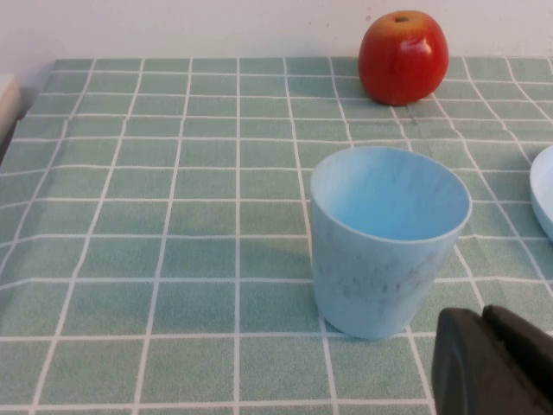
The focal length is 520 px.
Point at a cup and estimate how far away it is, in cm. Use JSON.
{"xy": [384, 251], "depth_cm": 24.1}
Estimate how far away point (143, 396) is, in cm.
26.1
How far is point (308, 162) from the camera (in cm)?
43.4
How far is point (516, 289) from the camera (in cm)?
33.0
